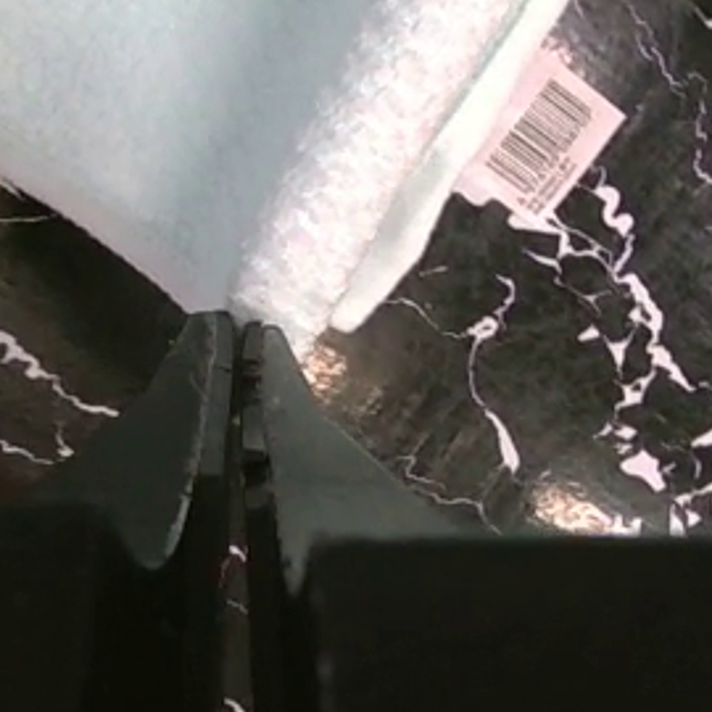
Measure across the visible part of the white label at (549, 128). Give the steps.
Actual size ≈ 3.0 cm
Edge pixels: (497, 201), (584, 82)
Size in the image = √((584 - 497)² + (201 - 82)²) = 147 px
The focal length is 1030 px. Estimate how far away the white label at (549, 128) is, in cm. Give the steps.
Depth = focal length · actual size / size in the image = 1030 · 3.0 / 147 = 21.0 cm
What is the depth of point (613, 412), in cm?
24.1
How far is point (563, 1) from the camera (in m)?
0.200
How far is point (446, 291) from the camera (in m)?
0.223
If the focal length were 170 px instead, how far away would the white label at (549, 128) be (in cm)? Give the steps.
Depth = focal length · actual size / size in the image = 170 · 3.0 / 147 = 3.5 cm
